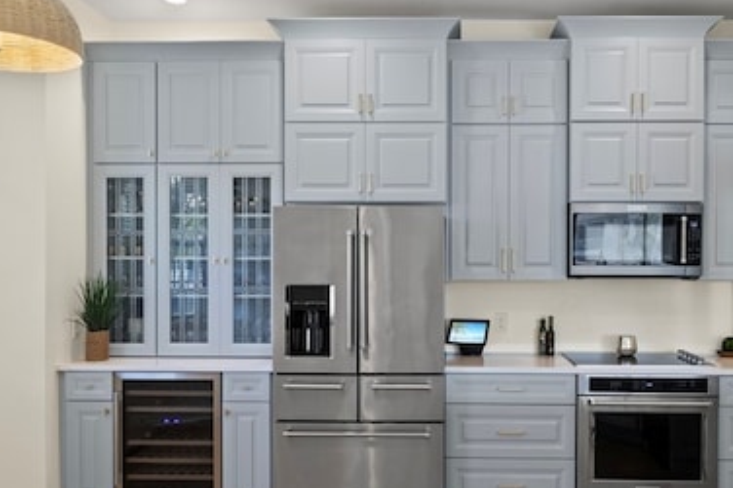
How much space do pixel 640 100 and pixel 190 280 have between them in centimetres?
274

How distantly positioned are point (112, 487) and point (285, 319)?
132 cm

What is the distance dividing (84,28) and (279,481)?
281cm

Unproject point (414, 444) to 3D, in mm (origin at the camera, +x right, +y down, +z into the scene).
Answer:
(249, 1036, 3933)

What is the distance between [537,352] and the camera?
4.50 m

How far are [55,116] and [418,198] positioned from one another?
6.44 feet

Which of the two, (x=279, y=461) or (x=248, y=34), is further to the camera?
(x=248, y=34)

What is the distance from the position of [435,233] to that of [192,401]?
159cm

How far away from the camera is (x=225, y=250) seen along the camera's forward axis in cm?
451

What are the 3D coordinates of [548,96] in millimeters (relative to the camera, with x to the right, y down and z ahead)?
(1026, -826, 4274)

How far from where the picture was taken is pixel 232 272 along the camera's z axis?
177 inches

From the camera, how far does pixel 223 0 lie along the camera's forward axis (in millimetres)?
4440

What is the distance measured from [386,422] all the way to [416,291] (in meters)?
0.70

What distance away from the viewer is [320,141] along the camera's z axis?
428 cm

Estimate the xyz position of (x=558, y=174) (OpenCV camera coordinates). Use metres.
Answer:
(1.08, -0.39, 4.27)

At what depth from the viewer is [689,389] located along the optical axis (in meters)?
3.85

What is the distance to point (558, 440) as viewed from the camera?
155 inches

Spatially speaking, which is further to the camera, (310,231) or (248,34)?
(248,34)

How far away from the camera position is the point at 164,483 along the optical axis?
13.8ft

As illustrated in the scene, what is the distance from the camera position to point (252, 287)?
14.8 feet
